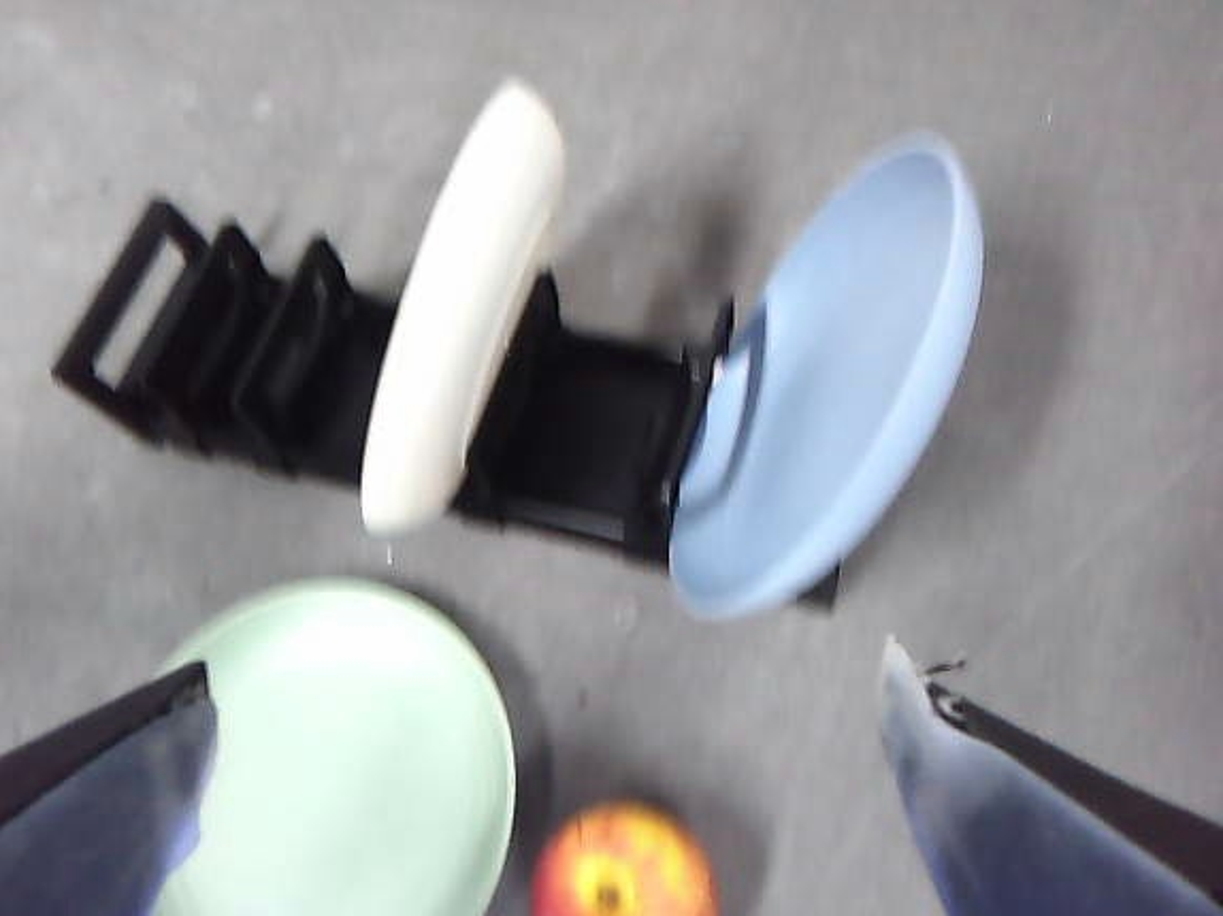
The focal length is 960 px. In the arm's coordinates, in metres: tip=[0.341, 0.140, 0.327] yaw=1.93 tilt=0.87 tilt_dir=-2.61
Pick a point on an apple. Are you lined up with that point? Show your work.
Apple: at (623, 878)
Where the gripper would land if it went straight down: (683, 888)
Error right in the image ≈ -0.022 m
Error up in the image ≈ 0.003 m
Image right, in the arm's axes = (cos(yaw), sin(yaw)) = (cos(1.93), sin(1.93)) = (-0.352, 0.936)
Image up, in the arm's axes = (-sin(yaw), cos(yaw)) = (-0.936, -0.352)
Move = error right * image right + error up * image up = -0.022 * (-0.352, 0.936) + 0.003 * (-0.936, -0.352) = (0.005, -0.022) m
Target = tip + move = (0.341, 0.140) + (0.005, -0.022) = (0.346, 0.118) m
Length of the move = sqrt(0.005^2 + (-0.022)^2) = 0.023 m
Lined up (within 0.02 m)? 0.023 >= 0.02, so no
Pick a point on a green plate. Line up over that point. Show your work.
Green plate: at (335, 885)
Where the gripper would land if it went straight down: (683, 888)
Error right in the image ≈ -0.161 m
Error up in the image ≈ 0.009 m
Image right, in the arm's axes = (cos(yaw), sin(yaw)) = (cos(1.93), sin(1.93)) = (-0.352, 0.936)
Image up, in the arm's axes = (-sin(yaw), cos(yaw)) = (-0.936, -0.352)
Move = error right * image right + error up * image up = -0.161 * (-0.352, 0.936) + 0.009 * (-0.936, -0.352) = (0.048, -0.154) m
Target = tip + move = (0.341, 0.140) + (0.048, -0.154) = (0.389, -0.014) m
Length of the move = sqrt(0.048^2 + (-0.154)^2) = 0.161 m
Lined up before the move (within 0.02 m)? 0.161 >= 0.02, so no
